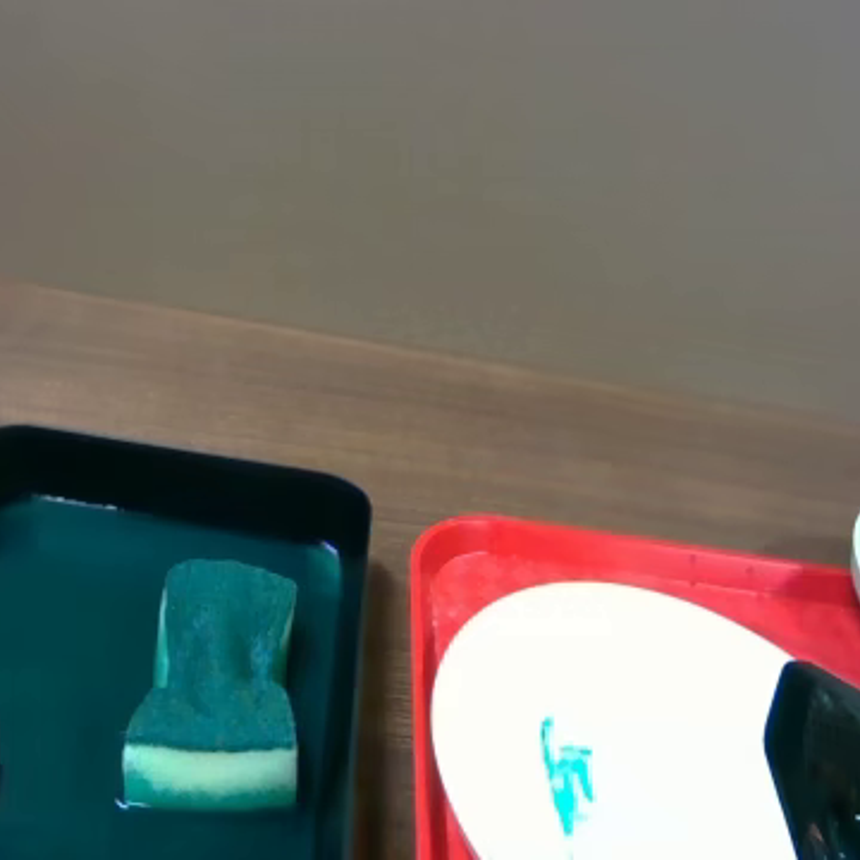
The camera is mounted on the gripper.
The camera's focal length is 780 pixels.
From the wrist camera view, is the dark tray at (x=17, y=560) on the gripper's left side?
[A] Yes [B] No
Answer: [A]
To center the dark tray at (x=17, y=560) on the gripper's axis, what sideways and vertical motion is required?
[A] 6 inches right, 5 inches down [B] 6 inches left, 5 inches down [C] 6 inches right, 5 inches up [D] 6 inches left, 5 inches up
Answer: [B]
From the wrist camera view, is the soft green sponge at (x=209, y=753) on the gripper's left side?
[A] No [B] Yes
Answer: [B]
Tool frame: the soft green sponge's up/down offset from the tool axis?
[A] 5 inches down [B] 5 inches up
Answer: [A]
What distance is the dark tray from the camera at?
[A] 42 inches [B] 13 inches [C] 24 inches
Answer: [B]
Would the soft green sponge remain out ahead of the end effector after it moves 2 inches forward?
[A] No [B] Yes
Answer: [B]
